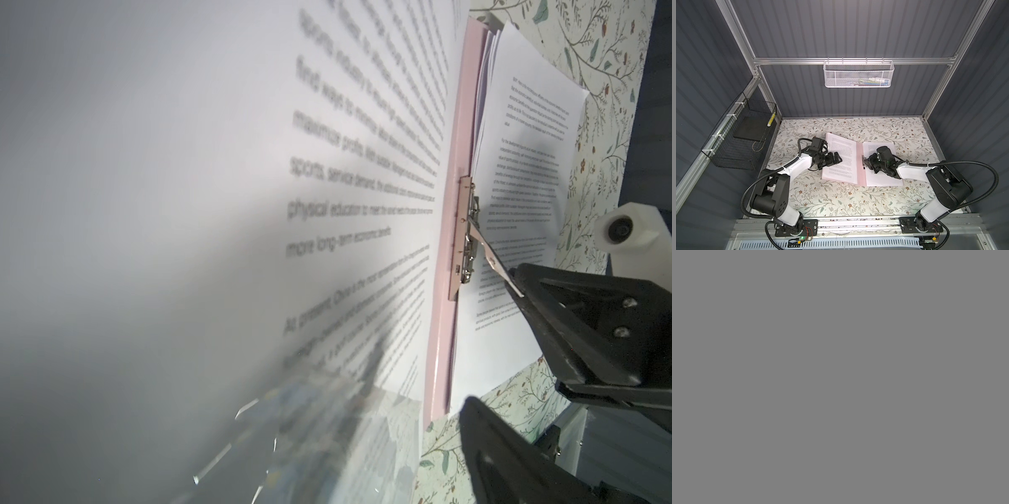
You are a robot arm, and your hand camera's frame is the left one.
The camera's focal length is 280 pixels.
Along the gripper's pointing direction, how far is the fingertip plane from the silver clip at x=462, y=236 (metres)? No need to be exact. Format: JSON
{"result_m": 0.15}
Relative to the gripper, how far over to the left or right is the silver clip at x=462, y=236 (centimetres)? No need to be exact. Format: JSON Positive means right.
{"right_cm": 12}
